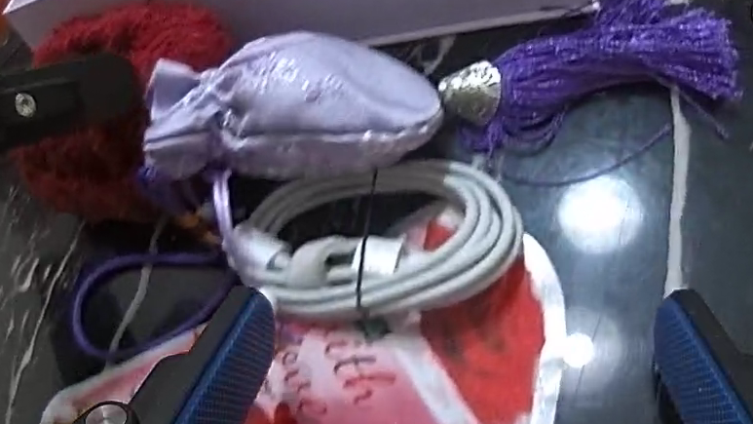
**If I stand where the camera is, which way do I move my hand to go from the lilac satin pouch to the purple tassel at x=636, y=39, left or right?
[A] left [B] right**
B

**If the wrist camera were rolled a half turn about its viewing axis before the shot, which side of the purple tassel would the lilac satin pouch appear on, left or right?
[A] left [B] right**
B

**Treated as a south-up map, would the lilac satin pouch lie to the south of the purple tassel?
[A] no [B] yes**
A

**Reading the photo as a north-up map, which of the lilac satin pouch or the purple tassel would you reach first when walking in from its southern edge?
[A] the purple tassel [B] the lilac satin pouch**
B

